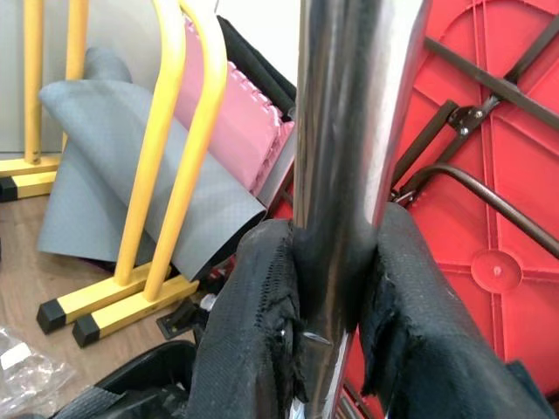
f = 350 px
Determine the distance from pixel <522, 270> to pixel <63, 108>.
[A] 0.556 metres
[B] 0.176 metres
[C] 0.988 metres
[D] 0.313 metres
C
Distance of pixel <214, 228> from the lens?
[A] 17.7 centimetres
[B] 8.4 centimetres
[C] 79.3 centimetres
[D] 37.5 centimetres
C
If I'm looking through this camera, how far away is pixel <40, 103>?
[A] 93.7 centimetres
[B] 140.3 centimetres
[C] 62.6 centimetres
A
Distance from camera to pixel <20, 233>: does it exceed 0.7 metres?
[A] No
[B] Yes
B
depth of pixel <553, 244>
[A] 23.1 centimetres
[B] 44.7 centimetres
B
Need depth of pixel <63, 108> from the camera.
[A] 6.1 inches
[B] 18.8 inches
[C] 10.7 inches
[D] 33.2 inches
D
